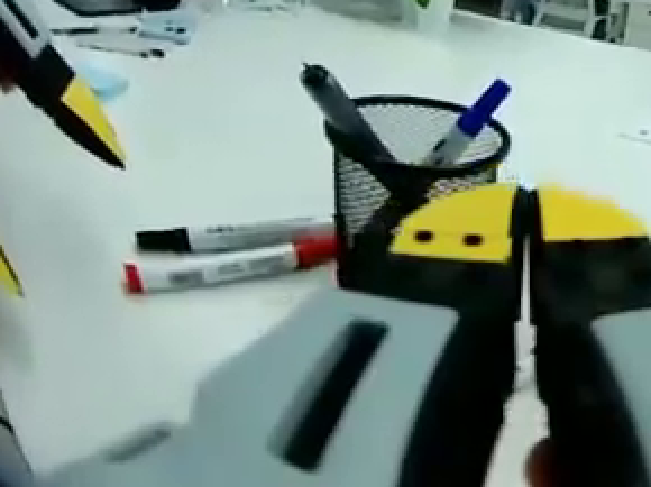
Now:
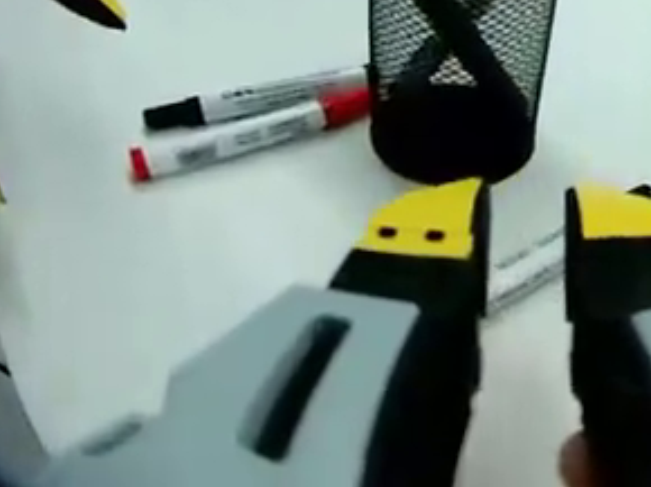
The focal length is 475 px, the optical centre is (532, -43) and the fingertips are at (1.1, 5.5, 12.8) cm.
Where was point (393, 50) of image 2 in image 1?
[357, 206]
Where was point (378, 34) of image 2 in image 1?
[342, 192]
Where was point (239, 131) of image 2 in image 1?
[221, 262]
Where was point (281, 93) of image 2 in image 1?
[259, 233]
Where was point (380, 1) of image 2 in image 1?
[343, 167]
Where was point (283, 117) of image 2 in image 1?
[261, 255]
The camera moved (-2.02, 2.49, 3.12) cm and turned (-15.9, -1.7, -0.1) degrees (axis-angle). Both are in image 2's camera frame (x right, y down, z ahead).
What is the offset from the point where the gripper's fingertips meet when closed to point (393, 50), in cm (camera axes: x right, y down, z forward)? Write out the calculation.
In image 1: (357, 206)
Lens distortion: too large to triangulate
Depth ≈ 16.9 cm
Right of the camera ≈ -5.2 cm
Down from the camera ≈ 3.5 cm
Offset = (right, down, depth) - fingertips = (-5.2, 3.5, 16.9) - (1.1, 5.5, 12.8) = (-6.3, -2.0, 4.1) cm
Would the fingertips close on that exact spot? no
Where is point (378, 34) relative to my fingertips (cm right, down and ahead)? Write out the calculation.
In image 1: (342, 192)
Lens distortion: too large to triangulate
Depth ≈ 17.6 cm
Right of the camera ≈ -6.0 cm
Down from the camera ≈ 3.0 cm
Offset = (right, down, depth) - fingertips = (-6.0, 3.0, 17.6) - (1.1, 5.5, 12.8) = (-7.1, -2.5, 4.8) cm
Would the fingertips close on that exact spot? no
